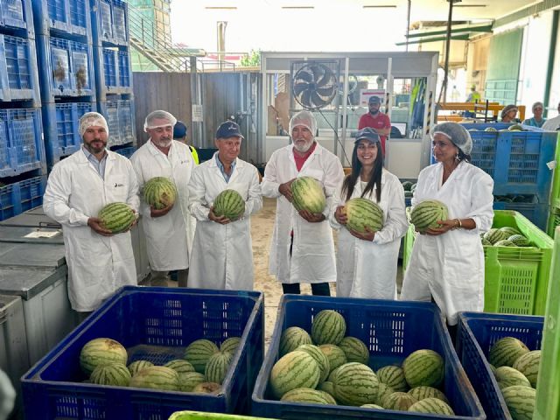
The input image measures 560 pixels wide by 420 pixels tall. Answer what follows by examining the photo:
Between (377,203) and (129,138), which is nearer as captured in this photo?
(377,203)

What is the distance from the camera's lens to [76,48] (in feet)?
16.2

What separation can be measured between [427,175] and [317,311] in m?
1.34

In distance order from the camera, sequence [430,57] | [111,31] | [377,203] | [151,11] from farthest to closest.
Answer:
[151,11] > [430,57] > [111,31] > [377,203]

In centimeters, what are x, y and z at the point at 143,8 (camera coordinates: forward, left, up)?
(1778, 505, 744)

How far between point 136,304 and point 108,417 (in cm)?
92

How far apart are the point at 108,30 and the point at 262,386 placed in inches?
195

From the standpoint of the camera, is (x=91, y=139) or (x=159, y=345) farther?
(x=91, y=139)

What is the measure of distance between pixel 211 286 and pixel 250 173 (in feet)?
3.00

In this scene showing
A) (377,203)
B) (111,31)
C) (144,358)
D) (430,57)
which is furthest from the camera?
(430,57)

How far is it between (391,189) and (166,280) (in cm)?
305

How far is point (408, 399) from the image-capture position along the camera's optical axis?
1950 mm

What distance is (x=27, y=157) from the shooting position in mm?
4250

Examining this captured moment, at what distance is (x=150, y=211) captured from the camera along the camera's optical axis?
3908 millimetres

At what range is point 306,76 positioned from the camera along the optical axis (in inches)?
281

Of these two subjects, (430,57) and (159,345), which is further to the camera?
(430,57)

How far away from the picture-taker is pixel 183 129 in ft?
17.2

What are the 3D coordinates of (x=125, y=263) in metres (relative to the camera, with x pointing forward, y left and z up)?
(3.38, 1.08, -0.38)

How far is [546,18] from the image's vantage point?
43.4 ft

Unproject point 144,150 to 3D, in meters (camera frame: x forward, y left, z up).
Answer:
(4.11, 1.15, 0.51)

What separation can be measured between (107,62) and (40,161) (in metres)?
1.72

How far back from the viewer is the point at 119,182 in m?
3.39

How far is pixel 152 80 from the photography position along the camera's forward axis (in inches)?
390
